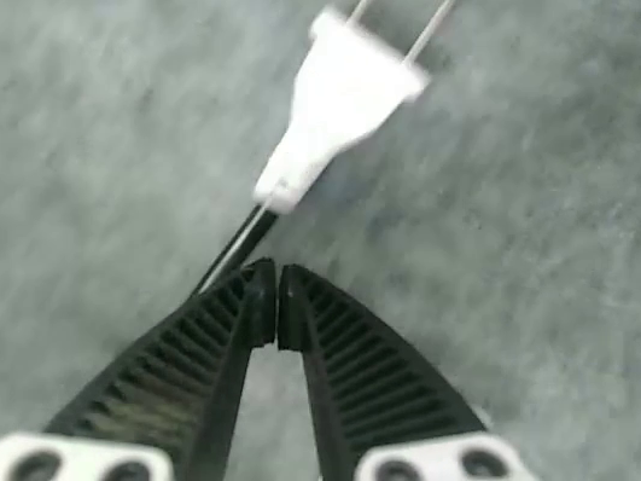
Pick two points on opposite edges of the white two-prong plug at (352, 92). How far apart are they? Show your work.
Physical span ~ 2.1 cm
Opposite edges: (296, 73), (396, 107)
Span in pixels = sqrt((396 - 296)**2 + (107 - 73)**2) = 106 px
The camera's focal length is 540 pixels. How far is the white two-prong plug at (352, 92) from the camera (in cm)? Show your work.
Distance = focal length * physical span / span in pixels = 540 * 2.1 / 106 = 10.7 cm
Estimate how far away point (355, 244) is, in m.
0.121
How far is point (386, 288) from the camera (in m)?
0.123
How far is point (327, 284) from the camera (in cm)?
11.8
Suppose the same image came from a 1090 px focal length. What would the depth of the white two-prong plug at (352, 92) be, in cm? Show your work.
Distance = focal length * physical span / span in pixels = 1090 * 2.1 / 106 = 21.6 cm
